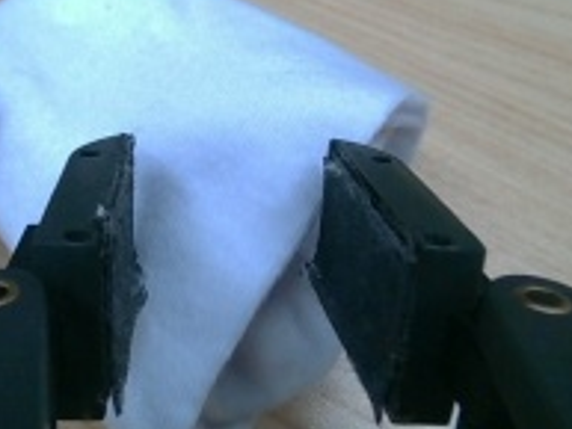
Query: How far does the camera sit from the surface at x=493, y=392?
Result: The camera is 71 mm from the surface at x=493, y=392.
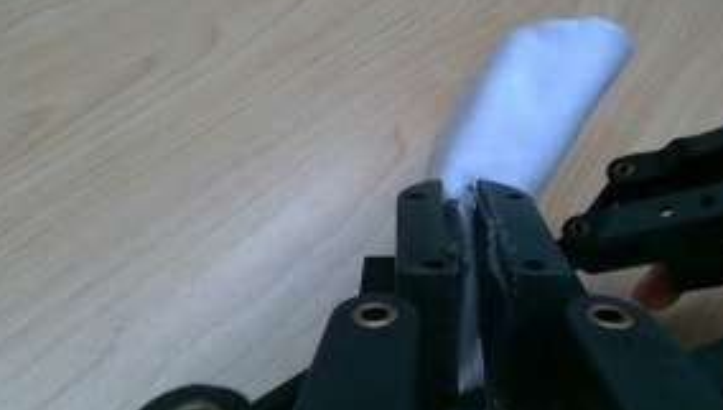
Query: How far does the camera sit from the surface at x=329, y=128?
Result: The camera is 231 mm from the surface at x=329, y=128.
